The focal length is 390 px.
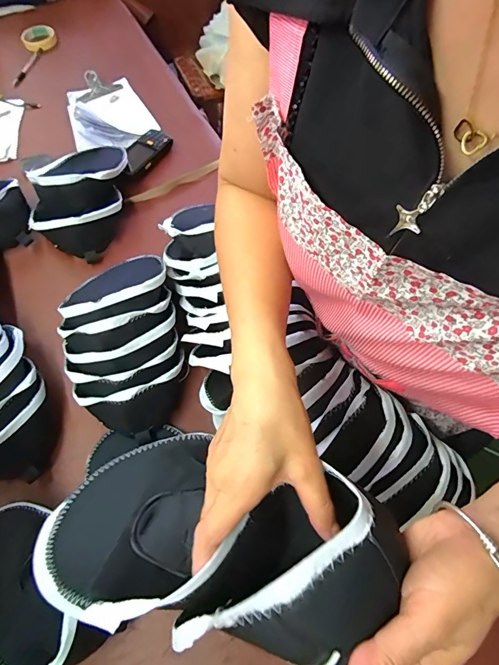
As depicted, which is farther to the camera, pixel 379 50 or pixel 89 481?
pixel 89 481

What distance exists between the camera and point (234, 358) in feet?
1.088

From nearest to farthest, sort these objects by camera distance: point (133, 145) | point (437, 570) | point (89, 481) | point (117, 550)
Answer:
point (437, 570) < point (117, 550) < point (89, 481) < point (133, 145)

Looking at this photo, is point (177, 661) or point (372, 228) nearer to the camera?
point (372, 228)

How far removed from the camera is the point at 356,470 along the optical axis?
0.424 metres

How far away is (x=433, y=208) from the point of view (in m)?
0.203

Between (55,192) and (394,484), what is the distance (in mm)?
699

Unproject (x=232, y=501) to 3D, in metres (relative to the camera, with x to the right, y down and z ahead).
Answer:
(-0.012, 0.120, 0.274)

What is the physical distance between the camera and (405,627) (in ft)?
0.710

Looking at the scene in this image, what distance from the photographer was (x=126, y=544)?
366mm

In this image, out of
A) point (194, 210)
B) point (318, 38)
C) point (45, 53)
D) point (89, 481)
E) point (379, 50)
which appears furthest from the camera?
point (45, 53)

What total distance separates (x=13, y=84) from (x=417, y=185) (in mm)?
1103

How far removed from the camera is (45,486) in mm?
563

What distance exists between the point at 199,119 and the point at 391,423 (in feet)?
2.523

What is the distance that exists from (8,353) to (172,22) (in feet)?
3.906

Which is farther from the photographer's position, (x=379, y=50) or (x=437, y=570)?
(x=437, y=570)

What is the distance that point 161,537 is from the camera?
367mm

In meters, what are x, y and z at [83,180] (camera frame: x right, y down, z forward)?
(-0.294, -0.268, 0.685)

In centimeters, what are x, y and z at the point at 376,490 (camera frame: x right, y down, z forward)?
(13.8, 17.1, 42.0)

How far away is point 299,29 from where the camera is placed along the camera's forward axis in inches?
8.32

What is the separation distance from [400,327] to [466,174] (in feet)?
0.386

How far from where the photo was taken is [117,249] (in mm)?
737

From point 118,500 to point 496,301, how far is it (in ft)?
1.252
